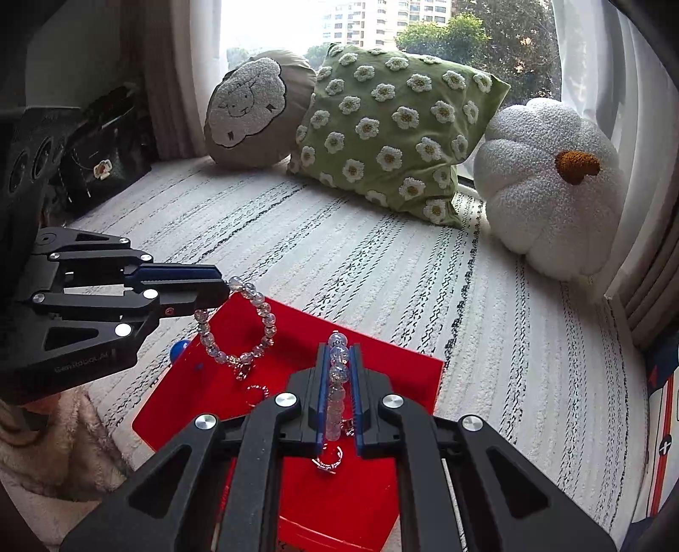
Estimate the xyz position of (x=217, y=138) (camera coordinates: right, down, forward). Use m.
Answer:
(-0.314, -0.373, 0.553)

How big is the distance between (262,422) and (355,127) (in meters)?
0.497

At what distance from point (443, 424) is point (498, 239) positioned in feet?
1.563

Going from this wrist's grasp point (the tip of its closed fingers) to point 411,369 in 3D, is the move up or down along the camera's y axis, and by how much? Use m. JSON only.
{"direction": "down", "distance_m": 0.041}

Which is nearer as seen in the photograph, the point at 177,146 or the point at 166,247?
the point at 166,247

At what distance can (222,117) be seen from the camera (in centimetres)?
52.2

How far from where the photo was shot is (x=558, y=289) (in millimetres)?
345

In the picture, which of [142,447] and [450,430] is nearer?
[450,430]

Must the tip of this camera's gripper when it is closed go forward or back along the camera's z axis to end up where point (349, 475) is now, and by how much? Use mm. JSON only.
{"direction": "forward", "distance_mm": 47}

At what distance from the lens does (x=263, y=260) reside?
14.36 inches

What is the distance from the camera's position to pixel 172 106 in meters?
0.600

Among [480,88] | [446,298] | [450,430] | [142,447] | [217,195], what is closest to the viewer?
[450,430]

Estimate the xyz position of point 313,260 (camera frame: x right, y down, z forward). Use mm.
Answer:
(-34, -30, 366)

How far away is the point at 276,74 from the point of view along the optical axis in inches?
18.45

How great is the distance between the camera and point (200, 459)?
0.047 m

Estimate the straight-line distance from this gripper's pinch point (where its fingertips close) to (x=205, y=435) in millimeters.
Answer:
83

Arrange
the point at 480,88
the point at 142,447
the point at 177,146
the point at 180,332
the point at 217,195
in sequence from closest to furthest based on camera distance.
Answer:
the point at 142,447, the point at 180,332, the point at 480,88, the point at 217,195, the point at 177,146

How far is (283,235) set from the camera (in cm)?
40.6

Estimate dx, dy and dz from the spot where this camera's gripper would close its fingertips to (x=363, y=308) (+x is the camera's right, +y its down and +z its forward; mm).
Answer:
(29, -6, 180)

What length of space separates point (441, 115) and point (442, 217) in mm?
194

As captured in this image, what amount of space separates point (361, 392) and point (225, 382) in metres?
0.202

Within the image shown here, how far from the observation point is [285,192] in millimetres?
517

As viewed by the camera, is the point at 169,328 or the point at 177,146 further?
the point at 177,146

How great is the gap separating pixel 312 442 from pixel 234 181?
2.057 ft

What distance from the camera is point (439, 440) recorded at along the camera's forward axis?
0.204ft

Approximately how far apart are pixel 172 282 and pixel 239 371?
0.494ft

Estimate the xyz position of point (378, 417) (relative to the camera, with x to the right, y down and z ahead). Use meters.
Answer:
(0.013, 0.042, 0.073)
